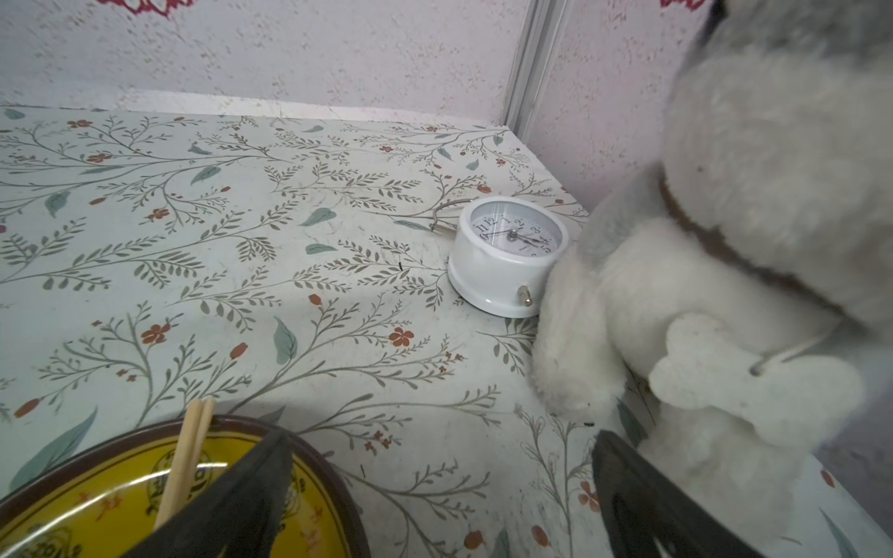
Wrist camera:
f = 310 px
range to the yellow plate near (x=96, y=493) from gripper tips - 14.1 cm
